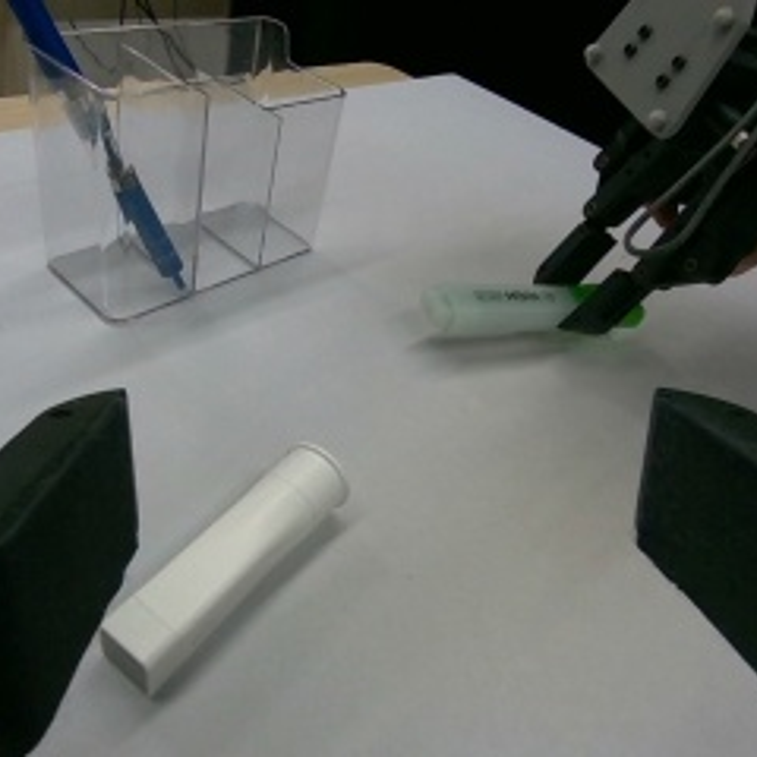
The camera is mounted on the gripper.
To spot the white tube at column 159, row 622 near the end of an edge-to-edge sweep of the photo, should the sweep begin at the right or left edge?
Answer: right
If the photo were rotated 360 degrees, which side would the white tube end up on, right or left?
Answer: left
